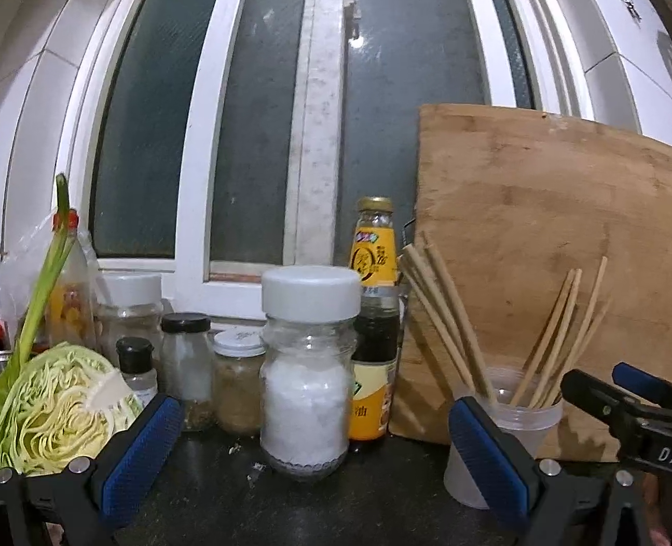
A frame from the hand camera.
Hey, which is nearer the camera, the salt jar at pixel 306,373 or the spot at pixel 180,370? salt jar at pixel 306,373
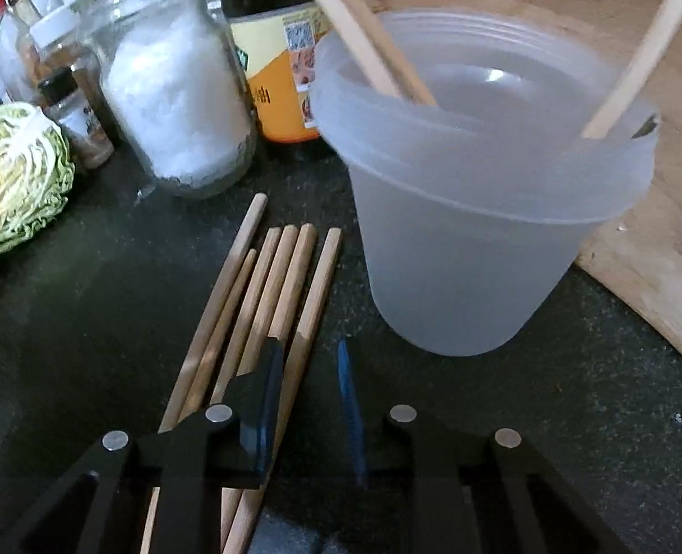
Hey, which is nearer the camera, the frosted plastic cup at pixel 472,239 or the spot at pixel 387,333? frosted plastic cup at pixel 472,239
